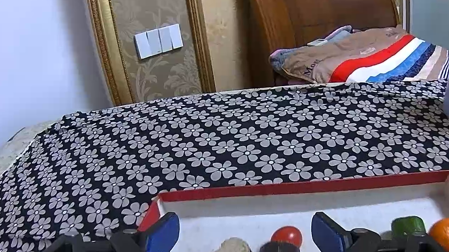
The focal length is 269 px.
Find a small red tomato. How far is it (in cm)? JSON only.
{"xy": [286, 235], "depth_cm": 21.3}
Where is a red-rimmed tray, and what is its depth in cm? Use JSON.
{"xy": [306, 188], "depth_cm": 24.8}
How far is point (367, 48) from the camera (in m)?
1.17
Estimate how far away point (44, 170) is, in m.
0.39
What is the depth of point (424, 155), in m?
0.32
